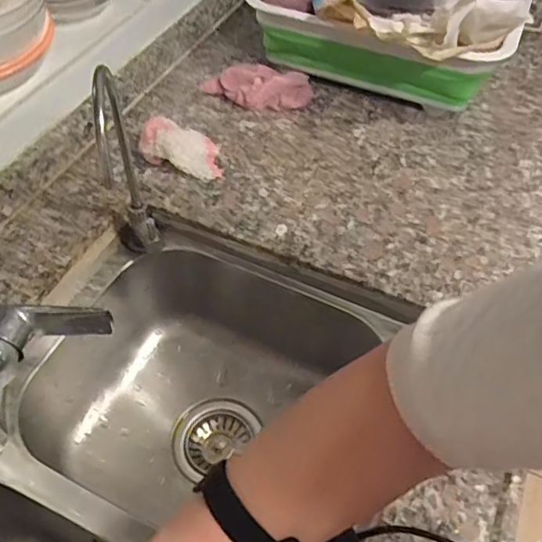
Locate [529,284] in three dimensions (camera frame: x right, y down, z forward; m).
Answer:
(0.117, 0.006, 0.260)

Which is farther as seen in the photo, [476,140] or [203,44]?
[203,44]

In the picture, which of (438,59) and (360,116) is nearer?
(438,59)

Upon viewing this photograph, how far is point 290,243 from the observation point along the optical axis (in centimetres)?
65.0

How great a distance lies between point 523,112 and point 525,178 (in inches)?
6.32

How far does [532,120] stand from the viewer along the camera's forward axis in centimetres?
82.5

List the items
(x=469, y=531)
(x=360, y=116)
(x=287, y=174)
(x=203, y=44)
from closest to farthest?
(x=469, y=531) < (x=287, y=174) < (x=360, y=116) < (x=203, y=44)

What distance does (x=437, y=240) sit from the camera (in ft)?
2.172

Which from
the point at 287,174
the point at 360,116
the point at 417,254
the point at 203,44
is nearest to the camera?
the point at 417,254

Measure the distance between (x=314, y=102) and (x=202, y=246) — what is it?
0.300 m

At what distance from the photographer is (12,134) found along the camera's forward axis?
74.5 cm

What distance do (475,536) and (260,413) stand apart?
32.8 cm

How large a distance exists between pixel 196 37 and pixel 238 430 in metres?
0.623

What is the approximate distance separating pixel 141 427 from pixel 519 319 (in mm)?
545

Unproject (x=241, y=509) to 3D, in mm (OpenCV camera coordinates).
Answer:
(-17, 138, 331)

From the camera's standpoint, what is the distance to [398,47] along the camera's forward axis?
28.46 inches

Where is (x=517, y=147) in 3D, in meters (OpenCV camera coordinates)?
(0.336, -0.168, 0.781)

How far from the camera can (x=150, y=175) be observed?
72.1 centimetres

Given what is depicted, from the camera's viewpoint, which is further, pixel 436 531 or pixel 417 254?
pixel 417 254

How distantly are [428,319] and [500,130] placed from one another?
59.9 cm

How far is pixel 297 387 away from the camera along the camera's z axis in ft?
2.424

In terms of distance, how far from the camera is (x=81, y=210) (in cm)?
67.8

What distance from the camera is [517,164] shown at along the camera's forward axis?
75.7 centimetres
